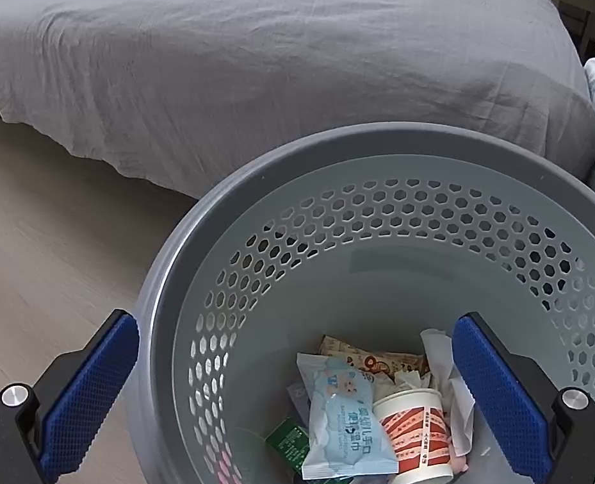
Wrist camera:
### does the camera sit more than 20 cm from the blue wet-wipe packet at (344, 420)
Yes.

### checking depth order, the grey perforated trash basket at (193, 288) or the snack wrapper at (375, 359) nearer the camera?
The grey perforated trash basket.

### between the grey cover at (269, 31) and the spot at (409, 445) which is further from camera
The grey cover at (269, 31).

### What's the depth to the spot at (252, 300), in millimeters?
248 mm.

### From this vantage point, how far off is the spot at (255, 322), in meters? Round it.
0.26 m.

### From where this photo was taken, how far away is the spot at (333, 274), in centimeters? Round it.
30 cm.

